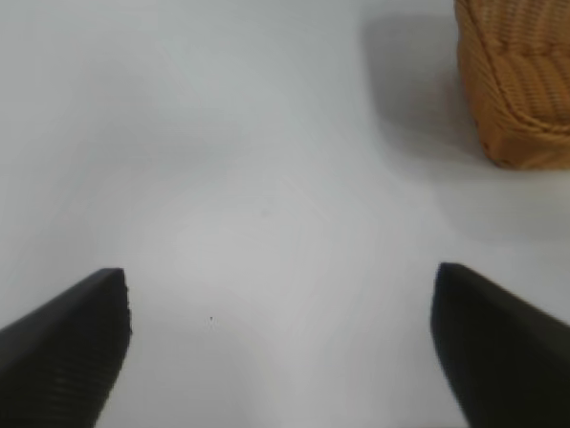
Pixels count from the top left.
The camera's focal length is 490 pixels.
### The surface at [465, 184] or the surface at [350, 349], which one's closer?
the surface at [350, 349]

### Depth check: is the surface at [244, 362] in front of the surface at [282, 21] from the camera's point of view? Yes or no?
Yes

### How far from the camera would you say the surface at [544, 246] is? Answer in centimetres.
That's 40.0 centimetres.

### I need the actual distance from the surface at [268, 367] to the surface at [544, 246], not the on-screen one. Answer in centimetres.
~24.0 centimetres

### How far back from the lens is the surface at [139, 271]? Answer in centimetres.
That's 37.7 centimetres.

### The surface at [268, 367] is how far from the camera? Answer in centimetres.
Roughly 34.5 centimetres from the viewpoint.

### Find the distance between the surface at [465, 184] and the surface at [282, 21]. Answer in centimetres.
~25.8 centimetres

### What is the Euclidean distance between the surface at [139, 271] and the surface at [244, 362]? Answer in centimetres.
I'd say 10.6 centimetres.

